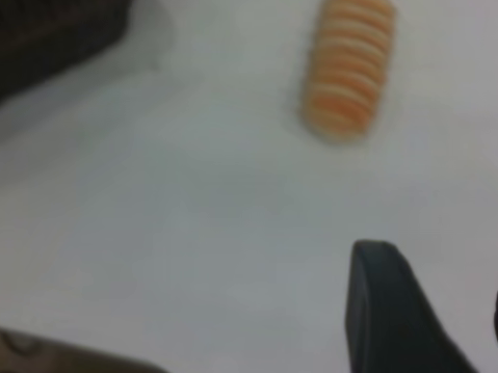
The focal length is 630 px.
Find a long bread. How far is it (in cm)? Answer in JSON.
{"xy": [347, 59], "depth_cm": 48.4}
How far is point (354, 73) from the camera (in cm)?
47.8
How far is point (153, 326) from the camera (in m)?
0.446
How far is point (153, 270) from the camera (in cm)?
46.7
